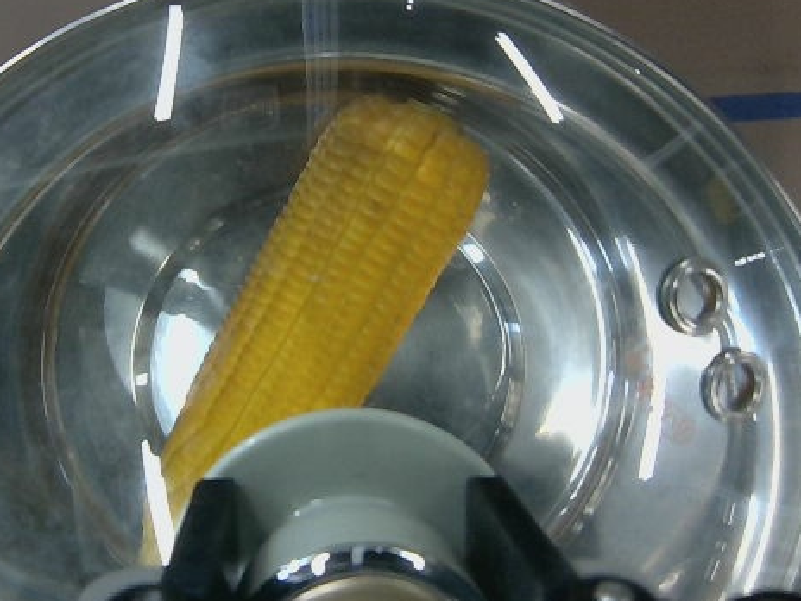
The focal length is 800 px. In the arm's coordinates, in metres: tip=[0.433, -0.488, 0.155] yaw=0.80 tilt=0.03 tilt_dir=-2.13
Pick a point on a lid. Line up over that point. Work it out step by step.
Lid: at (622, 337)
Going straight down, the gripper lands at: (351, 520)
Offset right in the picture ~ 0.089 m
Offset up in the picture ~ 0.014 m
Picture right, in the arm's axes = (cos(yaw), sin(yaw)) = (cos(0.80), sin(0.80)) = (0.697, 0.717)
Picture up, in the arm's axes = (-sin(yaw), cos(yaw)) = (-0.717, 0.697)
Move = offset right * picture right + offset up * picture up = 0.089 * (0.697, 0.717) + 0.014 * (-0.717, 0.697) = (0.052, 0.074) m
Target = tip + move = (0.433, -0.488) + (0.052, 0.074) = (0.485, -0.414) m
Distance to move = sqrt(0.052**2 + 0.074**2) = 0.090 m
Lined up before the move (within 0.02 m)? 0.090 >= 0.02, so no
